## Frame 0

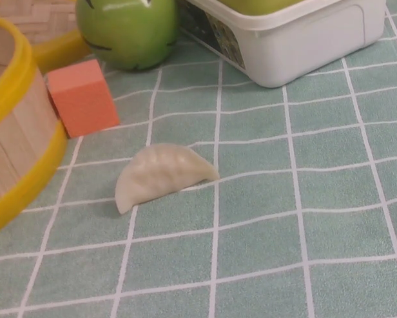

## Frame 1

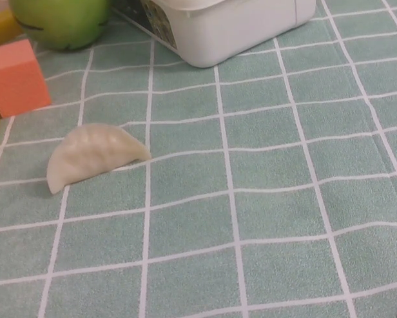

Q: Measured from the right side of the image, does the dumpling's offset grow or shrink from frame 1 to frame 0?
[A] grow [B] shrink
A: B
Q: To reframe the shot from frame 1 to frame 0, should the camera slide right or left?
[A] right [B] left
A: B
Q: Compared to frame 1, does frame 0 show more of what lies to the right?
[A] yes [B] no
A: B
